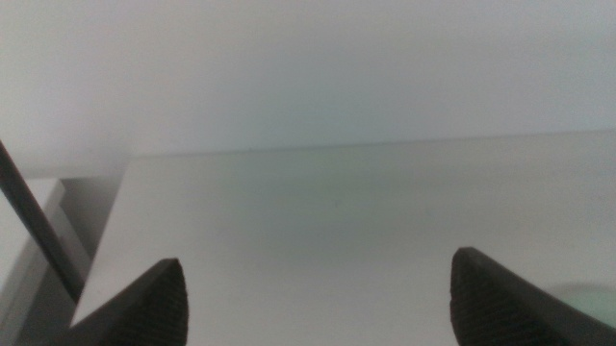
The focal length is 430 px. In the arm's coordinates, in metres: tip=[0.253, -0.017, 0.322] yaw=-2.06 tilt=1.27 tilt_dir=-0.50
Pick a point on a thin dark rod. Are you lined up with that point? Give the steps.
Thin dark rod: at (38, 226)
Spot straight below the gripper: below the picture
Offset right in the picture ≈ -0.250 m
Offset up in the picture ≈ 0.217 m
Picture right, in the arm's axes = (cos(yaw), sin(yaw)) = (cos(-2.06), sin(-2.06)) = (-0.470, -0.883)
Picture up, in the arm's axes = (-sin(yaw), cos(yaw)) = (0.883, -0.470)
Move = offset right · picture right + offset up · picture up = -0.250 · (-0.470, -0.883) + 0.217 · (0.883, -0.470) = (0.309, 0.119) m
Target = tip + move = (0.253, -0.017) + (0.309, 0.119) = (0.562, 0.102) m
Distance to move = √(0.309² + 0.119²) = 0.331 m
Lined up (within 0.02 m)? 0.331 ≥ 0.02, so no
